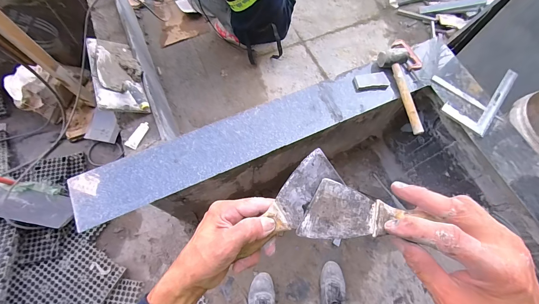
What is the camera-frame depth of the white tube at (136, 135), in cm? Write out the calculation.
Edges: (146, 121), (129, 147)
Actual size across the line of sight ~ 10.8 cm
Size in pixels = sqrt((146 - 129)**2 + (147 - 121)**2) = 31 px
Focal length ~ 270 px
Distance = focal length * actual size / size in pixels = 270 * 10.8 / 31 = 94.1 cm
